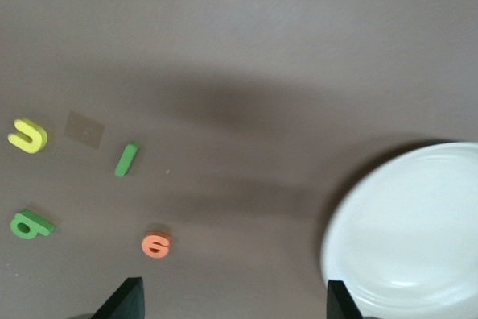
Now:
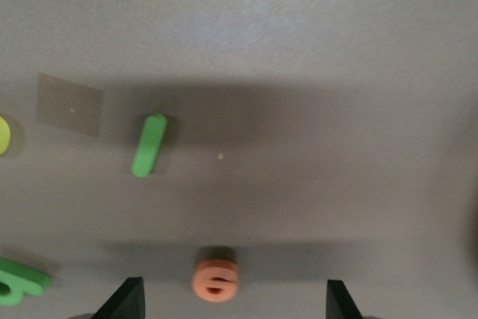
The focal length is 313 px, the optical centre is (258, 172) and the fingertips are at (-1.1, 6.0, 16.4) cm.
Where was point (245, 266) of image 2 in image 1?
[176, 238]
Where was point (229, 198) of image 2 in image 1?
[170, 196]
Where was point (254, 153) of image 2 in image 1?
[188, 173]
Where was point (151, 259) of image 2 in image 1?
[118, 225]
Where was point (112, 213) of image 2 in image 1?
[98, 194]
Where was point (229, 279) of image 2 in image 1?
[165, 245]
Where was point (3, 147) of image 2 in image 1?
[42, 146]
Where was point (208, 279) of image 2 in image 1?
[151, 243]
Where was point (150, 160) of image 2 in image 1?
[125, 168]
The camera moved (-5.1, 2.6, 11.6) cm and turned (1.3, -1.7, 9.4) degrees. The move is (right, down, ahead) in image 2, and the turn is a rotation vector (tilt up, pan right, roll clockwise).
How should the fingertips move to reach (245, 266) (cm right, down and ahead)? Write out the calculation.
Match in image 1: (176, 238)
Lens distortion: small
Corrected for the turn = (176, 238) rotated by (-1.3, 1.7, -9.4) degrees = (198, 257)
Shift in x = 198 − 245 = -47 px
Pixels from centre = 198 − 258 = -60 px
Depth = (focal length × move right − pixels from centre × move ahead) ÷ shift = (313 × (-5.1) − (-60) × 11.6) ÷ (-47) = (-1596.3 − (-696)) ÷ (-47) = -900.3 ÷ (-47) = 19.2 cm
Right of the camera = (x − centre x) × depth ÷ focal length = (245 − 258) × 19.2 ÷ 313 = -0.8 cm
Down from the camera = (y − centre y) × depth ÷ focal length = (266 − 172) × 19.2 ÷ 313 = 5.8 cm
Offset = (right, down, depth) − fingertips = (-0.8, 5.8, 19.2) − (-1.1, 6.0, 16.4) = (0.3, -0.2, 2.8) cm
Between the fingers? no
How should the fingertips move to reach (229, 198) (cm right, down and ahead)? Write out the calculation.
Match in image 1: (170, 196)
Lens distortion: small
Corrected for the turn = (170, 196) rotated by (-1.3, 1.7, -9.4) degrees = (185, 216)
Shift in x = 185 − 229 = -44 px
Pixels from centre = 185 − 258 = -73 px
Depth = (focal length × move right − pixels from centre × move ahead) ÷ shift = (313 × (-5.1) − (-73) × 11.6) ÷ (-44) = (-1596.3 − (-846.8)) ÷ (-44) = -749.5 ÷ (-44) = 17.0 cm
Right of the camera = (x − centre x) × depth ÷ focal length = (229 − 258) × 17.0 ÷ 313 = -1.6 cm
Down from the camera = (y − centre y) × depth ÷ focal length = (198 − 172) × 17.0 ÷ 313 = 1.4 cm
Offset = (right, down, depth) − fingertips = (-1.6, 1.4, 17.0) − (-1.1, 6.0, 16.4) = (-0.5, -4.6, 0.6) cm
Between the fingers? no
